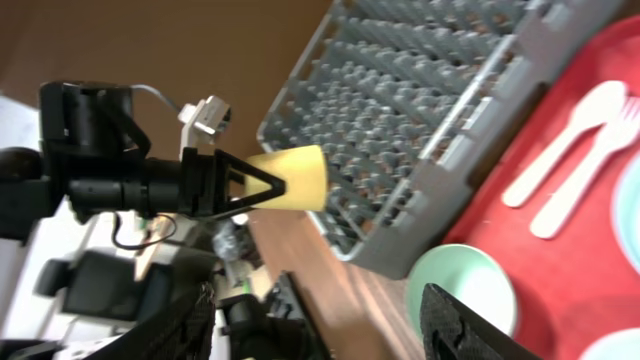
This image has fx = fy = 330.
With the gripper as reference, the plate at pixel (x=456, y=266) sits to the right.
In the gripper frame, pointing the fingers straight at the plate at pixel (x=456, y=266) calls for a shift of 16.2 centimetres right and 18.0 centimetres down.
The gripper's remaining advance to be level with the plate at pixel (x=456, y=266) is 23.2 centimetres.
